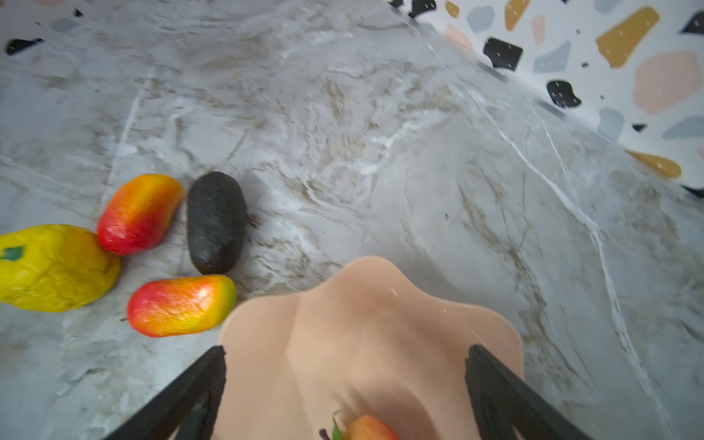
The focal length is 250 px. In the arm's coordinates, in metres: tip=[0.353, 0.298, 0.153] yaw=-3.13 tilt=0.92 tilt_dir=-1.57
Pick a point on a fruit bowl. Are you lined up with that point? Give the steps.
Fruit bowl: at (360, 345)
Going straight down, the gripper lands at: (342, 350)
Error right in the image ≈ 0.014 m
Error up in the image ≈ 0.003 m
Image right, in the arm's axes = (cos(yaw), sin(yaw)) = (cos(-3.13), sin(-3.13)) = (-1.000, -0.012)
Image up, in the arm's axes = (-sin(yaw), cos(yaw)) = (0.012, -1.000)
Move = error right × image right + error up × image up = 0.014 × (-1.000, -0.012) + 0.003 × (0.012, -1.000) = (-0.014, -0.003) m
Goal = tip + move = (0.353, 0.298) + (-0.014, -0.003) = (0.339, 0.295) m
Distance to move = √((-0.014)² + (-0.003)²) = 0.014 m
Lined up (within 0.02 m)? 0.014 < 0.02, so yes
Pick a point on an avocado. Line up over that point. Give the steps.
Avocado: at (216, 197)
Going straight down, the gripper lands at: (342, 350)
Error right in the image ≈ -0.114 m
Error up in the image ≈ 0.116 m
Image right, in the arm's axes = (cos(yaw), sin(yaw)) = (cos(-3.13), sin(-3.13)) = (-1.000, -0.012)
Image up, in the arm's axes = (-sin(yaw), cos(yaw)) = (0.012, -1.000)
Move = error right × image right + error up × image up = -0.114 × (-1.000, -0.012) + 0.116 × (0.012, -1.000) = (0.115, -0.115) m
Goal = tip + move = (0.353, 0.298) + (0.115, -0.115) = (0.468, 0.183) m
Distance to move = √(0.115² + (-0.115)²) = 0.163 m
Already lined up (within 0.02 m)? 0.163 ≥ 0.02, so no
